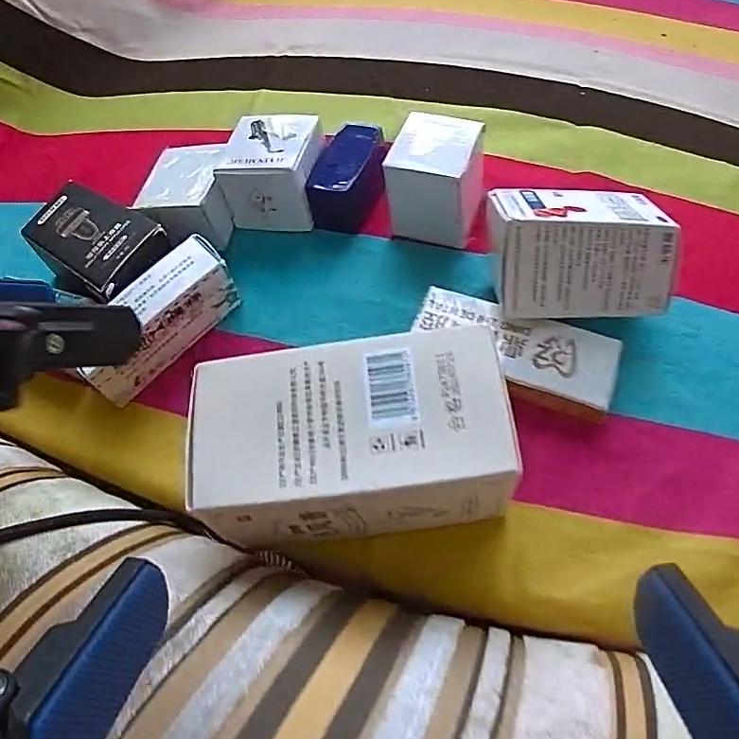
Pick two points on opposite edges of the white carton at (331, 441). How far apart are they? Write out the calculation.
Physical span ≈ 9.5 cm
Opposite edges: (188, 461), (511, 417)
Span in the image = sqrt((511 - 188)^2 + (461 - 417)^2) = 326 px
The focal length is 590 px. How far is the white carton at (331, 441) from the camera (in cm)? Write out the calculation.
Depth = focal length * physical span / span in the image = 590 * 9.5 / 326 = 17.2 cm
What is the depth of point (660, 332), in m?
0.229
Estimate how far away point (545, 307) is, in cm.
21.0
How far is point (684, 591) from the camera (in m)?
0.095
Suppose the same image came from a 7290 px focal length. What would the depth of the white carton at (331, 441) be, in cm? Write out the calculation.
Depth = focal length * physical span / span in the image = 7290 * 9.5 / 326 = 212.4 cm
